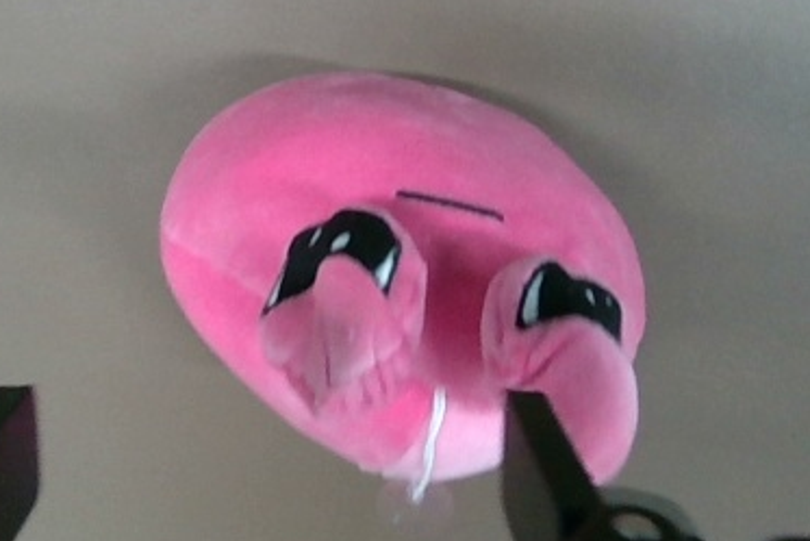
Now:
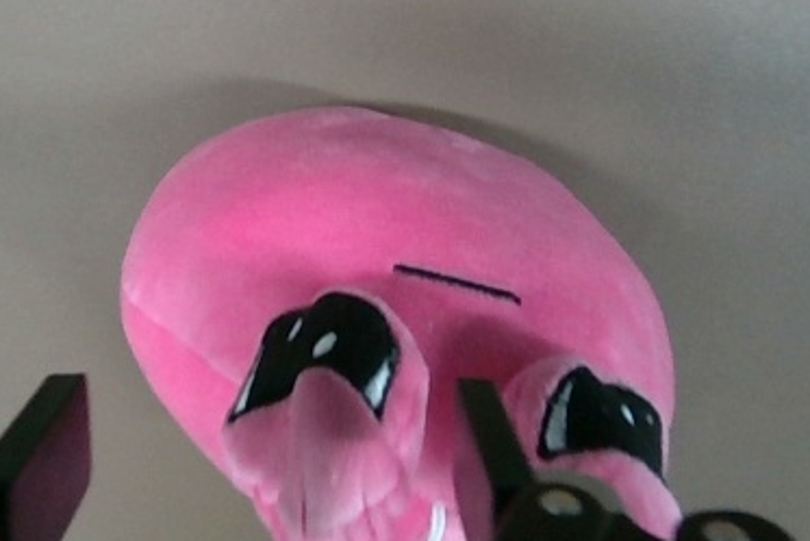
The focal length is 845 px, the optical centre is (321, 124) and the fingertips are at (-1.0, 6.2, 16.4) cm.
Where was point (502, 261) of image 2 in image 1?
[488, 187]
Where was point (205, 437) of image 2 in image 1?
[238, 354]
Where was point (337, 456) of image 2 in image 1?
[352, 321]
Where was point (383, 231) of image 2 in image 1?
[387, 164]
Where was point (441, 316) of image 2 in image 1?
[437, 230]
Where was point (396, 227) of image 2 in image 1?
[397, 160]
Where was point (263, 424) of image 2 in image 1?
[292, 311]
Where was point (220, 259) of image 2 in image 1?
[248, 195]
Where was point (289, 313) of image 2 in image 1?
[310, 229]
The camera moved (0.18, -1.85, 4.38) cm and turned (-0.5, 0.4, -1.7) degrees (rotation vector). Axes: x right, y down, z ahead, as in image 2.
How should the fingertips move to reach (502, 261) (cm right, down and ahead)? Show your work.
Same point in image 1: (488, 187)
Lens distortion: small
Corrected for the turn = (488, 187) rotated by (0.5, -0.4, 1.7) degrees = (480, 184)
Shift in y = 184 - 261 = -77 px
Pixels from centre = 184 - 124 = 60 px
Depth = (focal length × move down - pixels from centre × move ahead) / shift = (845 × (-1.85) - 60 × 4.38) / (-77) = (-1563.25 - 262.8) / (-77) = -1826.05 / (-77) = 23.7 cm
Right of the camera = (x - centre x) × depth / focal length = (502 - 321) × 23.7 / 845 = 5.1 cm
Down from the camera = (y - centre y) × depth / focal length = (261 - 124) × 23.7 / 845 = 3.8 cm
Offset = (right, down, depth) - fingertips = (5.1, 3.8, 23.7) - (-1.0, 6.2, 16.4) = (6.1, -2.4, 7.3) cm
Between the fingers? no
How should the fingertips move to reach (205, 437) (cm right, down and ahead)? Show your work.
Same point in image 1: (238, 354)
Lens distortion: small
Corrected for the turn = (238, 354) rotated by (0.5, -0.4, 1.7) degrees = (226, 344)
Shift in y = 344 - 437 = -93 px
Pixels from centre = 344 - 124 = 220 px
Depth = (focal length × move down - pixels from centre × move ahead) / shift = (845 × (-1.85) - 220 × 4.38) / (-93) = (-1563.25 - 963.6) / (-93) = -2526.85 / (-93) = 27.2 cm
Right of the camera = (x - centre x) × depth / focal length = (205 - 321) × 27.2 / 845 = -3.7 cm
Down from the camera = (y - centre y) × depth / focal length = (437 - 124) × 27.2 / 845 = 10.1 cm
Offset = (right, down, depth) - fingertips = (-3.7, 10.1, 27.2) - (-1.0, 6.2, 16.4) = (-2.7, 3.9, 10.8) cm
Between the fingers? no
